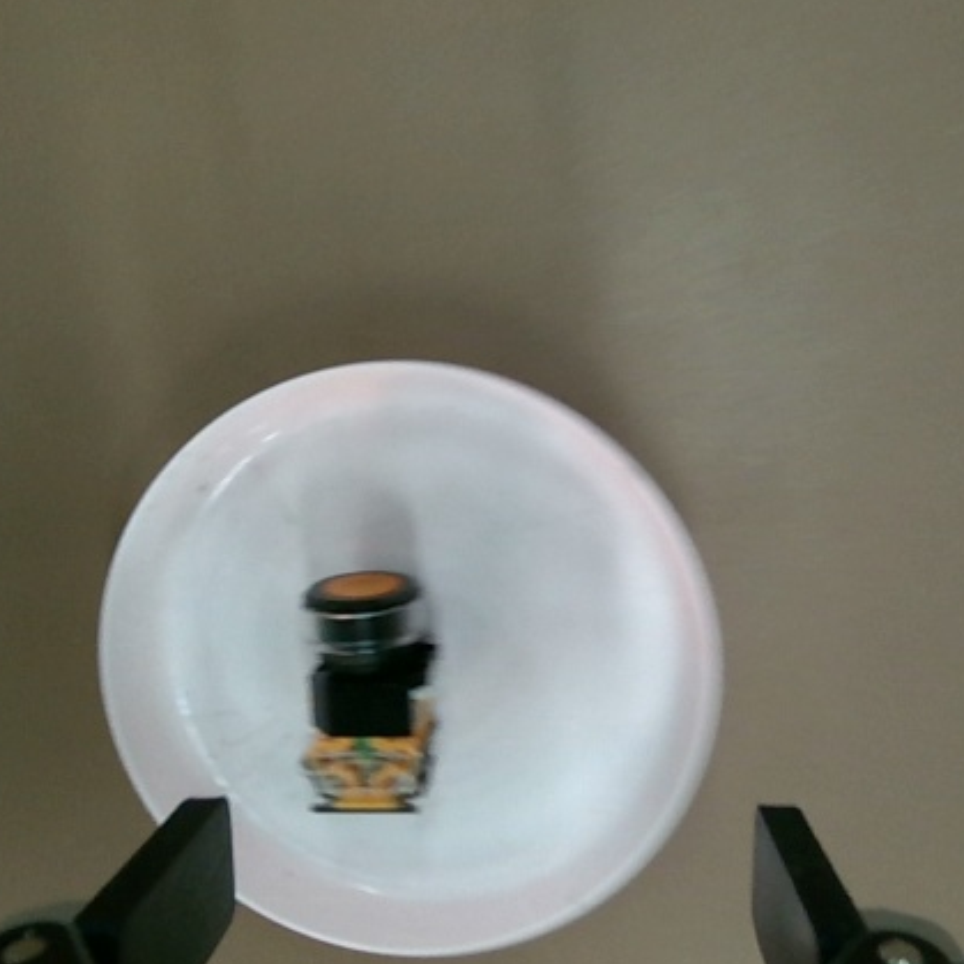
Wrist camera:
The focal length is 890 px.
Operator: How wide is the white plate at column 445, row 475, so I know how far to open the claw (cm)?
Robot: 18.8 centimeters
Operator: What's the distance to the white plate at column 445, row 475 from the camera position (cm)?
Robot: 26.9 centimeters
